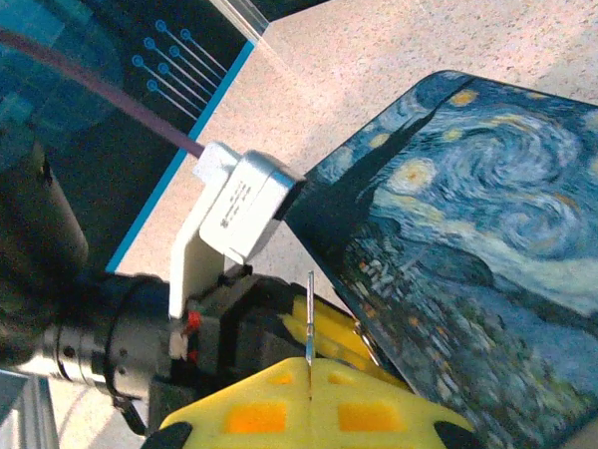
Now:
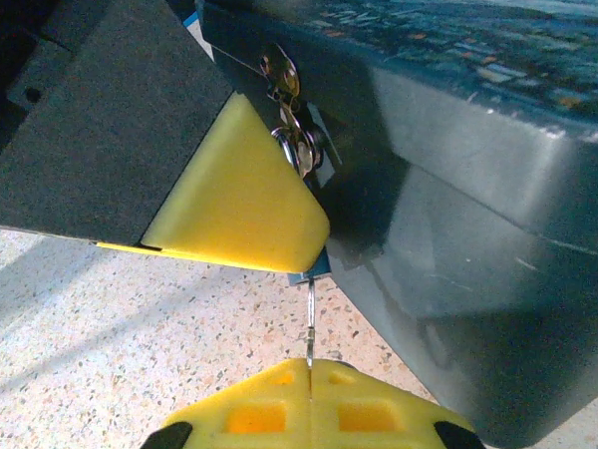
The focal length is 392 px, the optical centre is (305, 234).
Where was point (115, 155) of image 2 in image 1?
out of view
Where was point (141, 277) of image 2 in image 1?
hidden
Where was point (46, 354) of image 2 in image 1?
out of view
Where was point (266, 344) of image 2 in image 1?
out of view
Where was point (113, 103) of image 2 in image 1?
out of view
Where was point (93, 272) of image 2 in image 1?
hidden
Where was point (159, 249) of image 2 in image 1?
out of view
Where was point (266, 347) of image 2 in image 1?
out of view
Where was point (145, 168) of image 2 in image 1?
out of view
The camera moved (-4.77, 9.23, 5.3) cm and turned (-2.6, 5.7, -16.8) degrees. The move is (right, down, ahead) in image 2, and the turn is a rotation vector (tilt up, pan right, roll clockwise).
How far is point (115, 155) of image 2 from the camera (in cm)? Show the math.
Same point in image 1: out of view, so can't triangulate
Estimated depth ≈ 7.4 cm
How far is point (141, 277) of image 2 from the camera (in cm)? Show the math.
Same point in image 1: hidden, so can't triangulate
Estimated depth ≈ 26.0 cm
